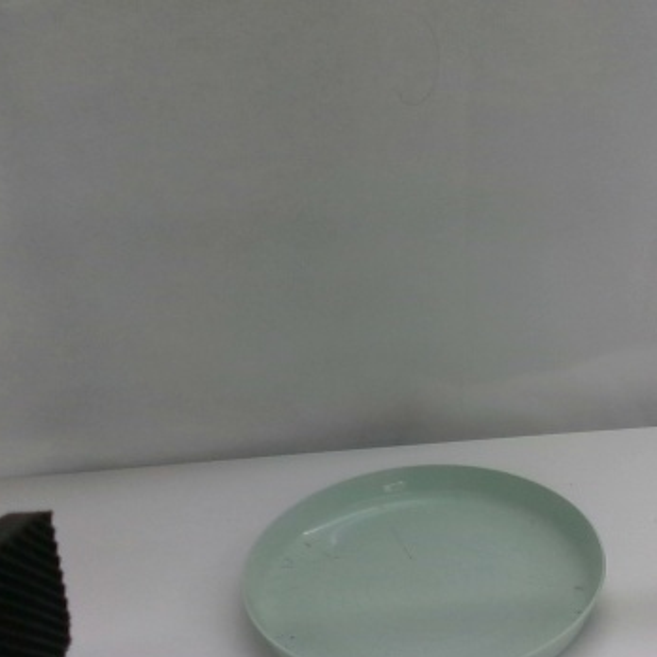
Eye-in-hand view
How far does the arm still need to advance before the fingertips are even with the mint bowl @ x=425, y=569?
~28.6 centimeters.
